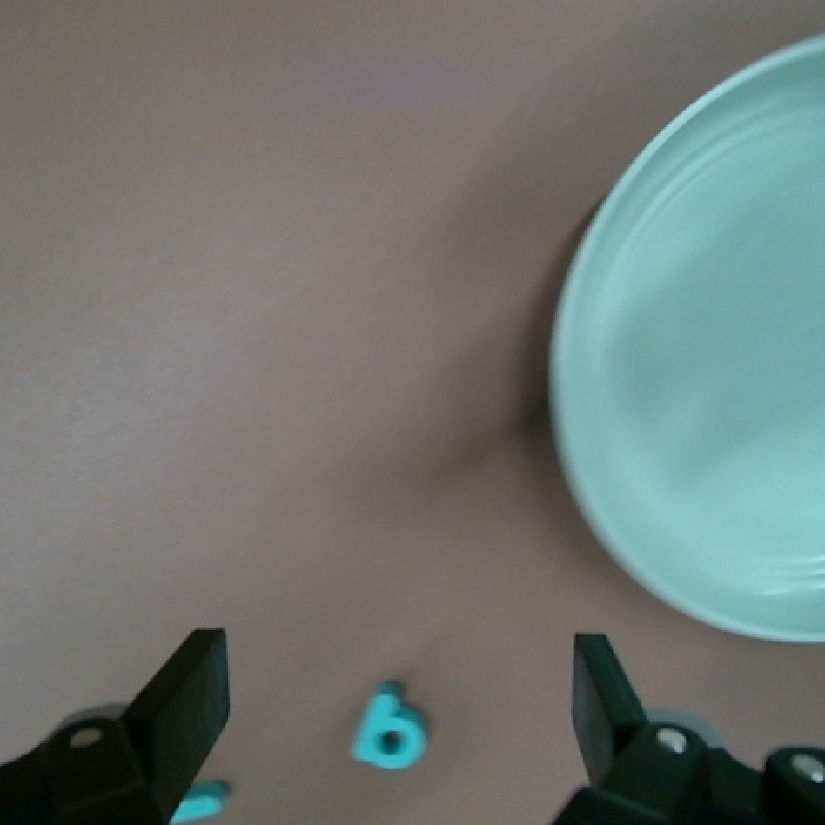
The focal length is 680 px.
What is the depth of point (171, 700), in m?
0.12
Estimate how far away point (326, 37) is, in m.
0.21
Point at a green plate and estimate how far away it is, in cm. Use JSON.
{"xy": [759, 425], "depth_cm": 24.1}
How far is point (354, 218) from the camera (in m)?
0.23
